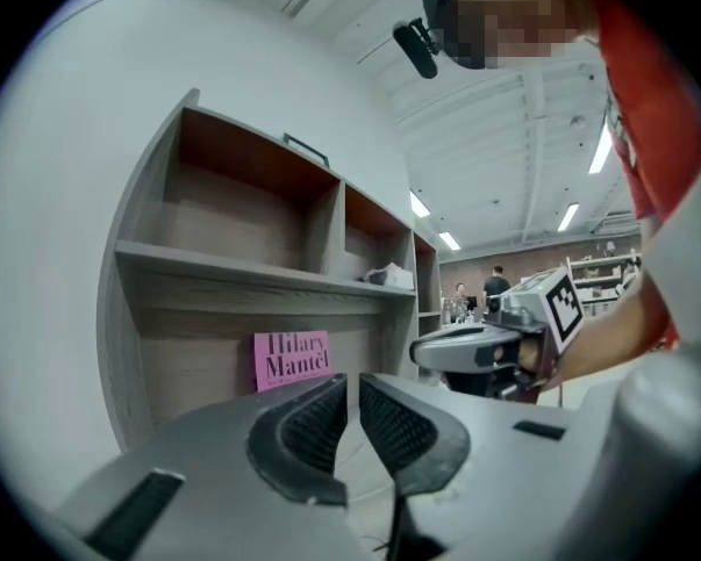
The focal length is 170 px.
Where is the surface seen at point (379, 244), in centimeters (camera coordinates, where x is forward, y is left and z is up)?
(62.2, -10.5, 13.1)

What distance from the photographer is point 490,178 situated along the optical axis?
6.152 feet

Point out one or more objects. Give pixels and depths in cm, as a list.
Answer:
- pink book (290, 359): 30.7 cm

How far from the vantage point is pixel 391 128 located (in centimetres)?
96.6

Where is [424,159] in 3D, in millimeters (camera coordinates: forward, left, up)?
(1832, -914, 1498)

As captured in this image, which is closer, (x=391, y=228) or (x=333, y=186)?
(x=333, y=186)

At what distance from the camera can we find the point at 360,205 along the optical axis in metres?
0.41

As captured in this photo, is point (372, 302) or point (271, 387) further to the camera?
point (372, 302)

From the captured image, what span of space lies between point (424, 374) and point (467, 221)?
11.004 feet

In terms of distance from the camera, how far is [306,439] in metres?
0.06

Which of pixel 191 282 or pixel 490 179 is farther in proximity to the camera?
pixel 490 179

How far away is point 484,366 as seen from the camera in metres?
0.12

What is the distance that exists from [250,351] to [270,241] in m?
0.23

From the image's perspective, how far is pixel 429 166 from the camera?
1921 mm

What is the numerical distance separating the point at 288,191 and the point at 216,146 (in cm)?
16.9

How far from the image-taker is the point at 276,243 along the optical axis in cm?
35.6

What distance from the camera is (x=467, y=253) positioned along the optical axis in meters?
3.71

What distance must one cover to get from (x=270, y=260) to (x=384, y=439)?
0.35 meters
